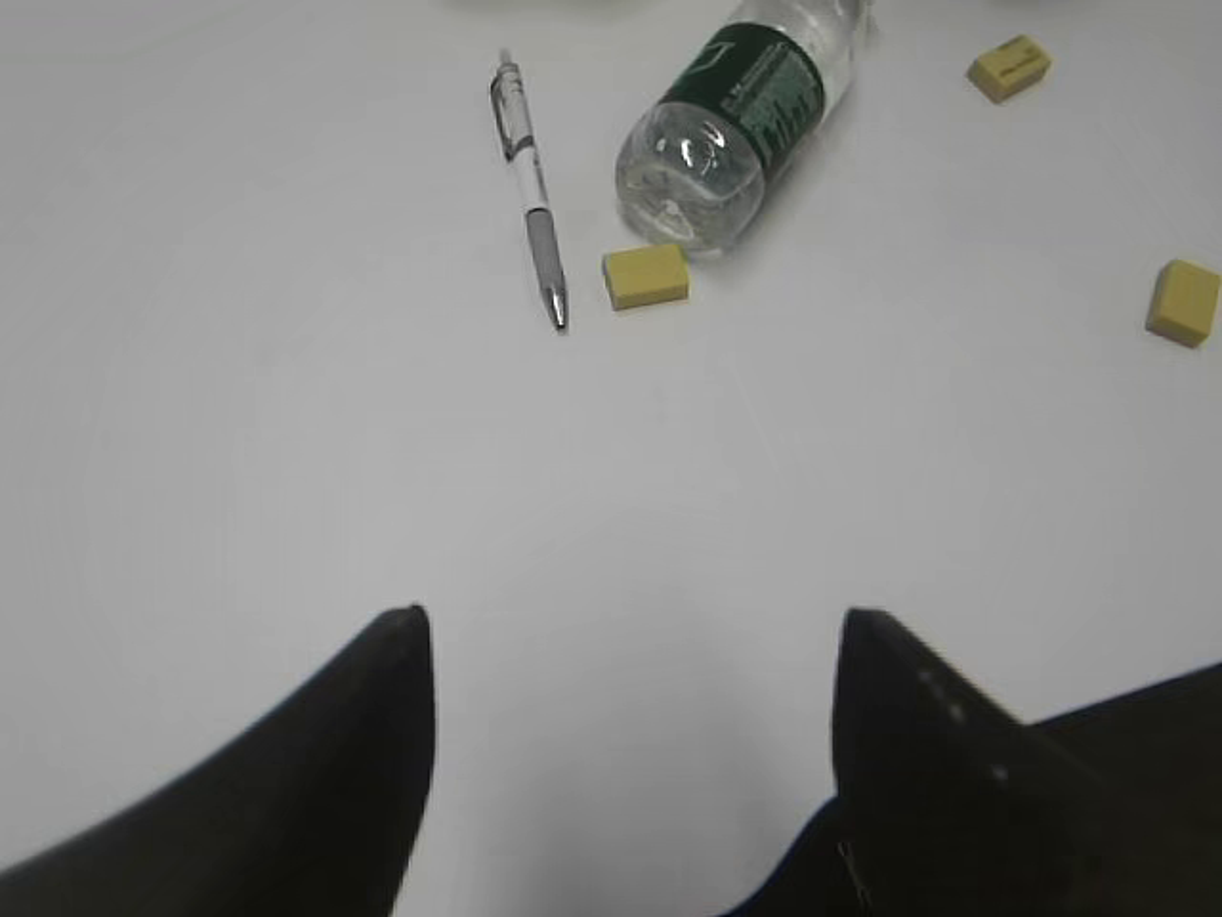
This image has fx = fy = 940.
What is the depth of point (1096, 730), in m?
0.323
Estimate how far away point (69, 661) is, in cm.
31.0
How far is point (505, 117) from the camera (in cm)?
41.7
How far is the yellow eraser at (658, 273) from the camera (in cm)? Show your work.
Real span ≈ 3.3 cm
Endpoints: (607, 283), (686, 269)
Apparent span = √((686 - 607)² + (283 - 269)²) = 80 px
Distance = focal length × real span / apparent span = 940 × 3.3 / 80 = 38.8 cm
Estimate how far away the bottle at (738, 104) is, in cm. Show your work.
Real span ≈ 5.2 cm
Endpoints: (689, 68), (796, 146)
Apparent span = √((796 - 689)² + (146 - 68)²) = 132 px
Distance = focal length × real span / apparent span = 940 × 5.2 / 132 = 37.0 cm
